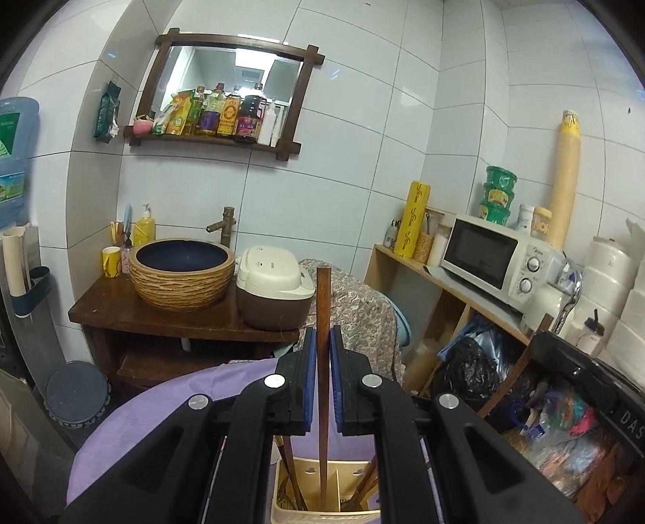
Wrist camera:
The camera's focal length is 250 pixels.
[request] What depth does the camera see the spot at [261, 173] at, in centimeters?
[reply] 96.8
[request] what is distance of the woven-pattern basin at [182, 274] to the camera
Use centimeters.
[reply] 60.1
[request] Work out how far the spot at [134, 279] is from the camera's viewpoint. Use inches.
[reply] 23.0
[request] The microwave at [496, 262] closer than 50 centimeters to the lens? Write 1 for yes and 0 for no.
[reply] 0
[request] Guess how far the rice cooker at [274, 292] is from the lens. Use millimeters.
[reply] 640
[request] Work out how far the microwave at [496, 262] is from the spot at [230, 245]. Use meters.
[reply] 1.070
